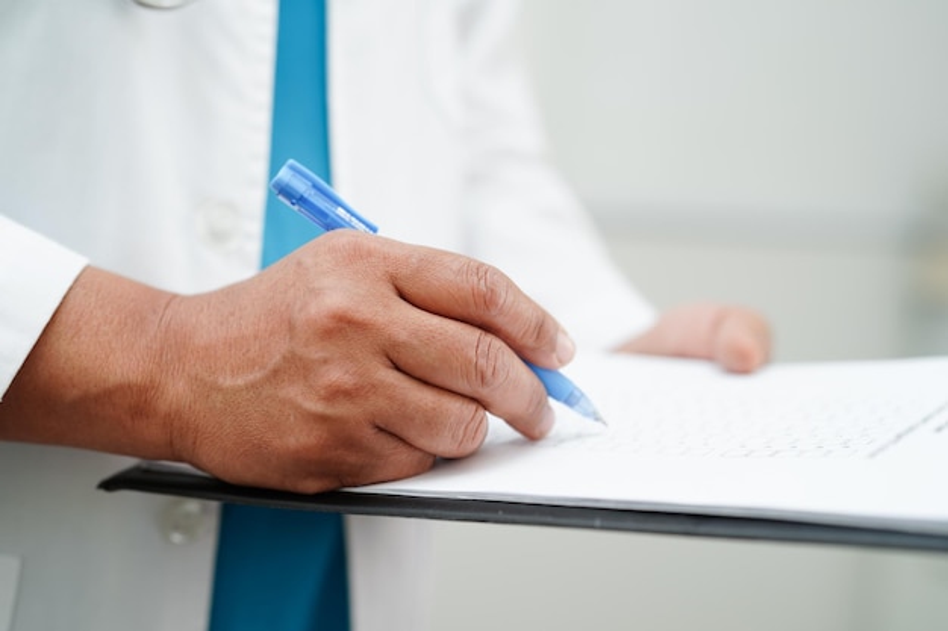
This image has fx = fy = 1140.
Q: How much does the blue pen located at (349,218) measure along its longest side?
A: approximately 133 mm
